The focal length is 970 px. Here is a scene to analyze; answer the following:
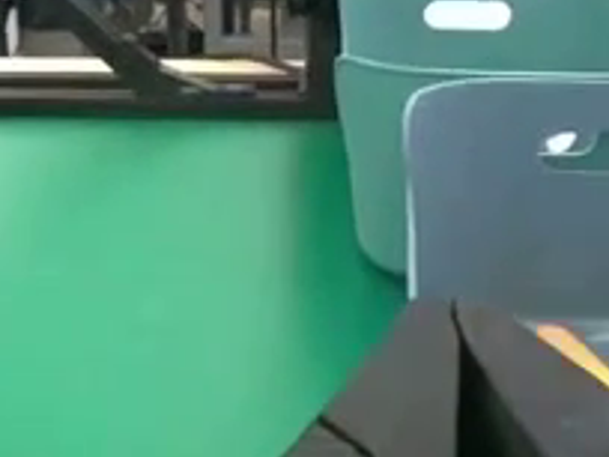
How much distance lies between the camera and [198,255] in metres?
0.53

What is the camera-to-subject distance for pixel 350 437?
0.236 ft

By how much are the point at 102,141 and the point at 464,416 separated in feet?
2.06

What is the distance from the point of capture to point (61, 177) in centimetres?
63.1

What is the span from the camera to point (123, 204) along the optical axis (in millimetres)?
591

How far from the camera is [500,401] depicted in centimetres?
8.0

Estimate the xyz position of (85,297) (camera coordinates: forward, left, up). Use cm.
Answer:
(48.5, 10.7, -3.3)

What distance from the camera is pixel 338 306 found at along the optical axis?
0.48 meters

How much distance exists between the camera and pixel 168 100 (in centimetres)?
73.5

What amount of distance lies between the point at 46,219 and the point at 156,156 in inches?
4.54

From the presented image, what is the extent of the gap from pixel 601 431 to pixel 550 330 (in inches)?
14.83

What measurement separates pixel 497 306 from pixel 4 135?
414mm

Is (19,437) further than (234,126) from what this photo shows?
No

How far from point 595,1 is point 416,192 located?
299 mm

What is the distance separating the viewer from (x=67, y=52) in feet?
9.28

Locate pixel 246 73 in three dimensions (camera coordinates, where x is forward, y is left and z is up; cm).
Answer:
(79.2, 4.7, 12.8)

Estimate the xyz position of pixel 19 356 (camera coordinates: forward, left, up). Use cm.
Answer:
(43.6, 12.5, -5.6)

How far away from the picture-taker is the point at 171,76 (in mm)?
730

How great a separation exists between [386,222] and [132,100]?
32.1cm
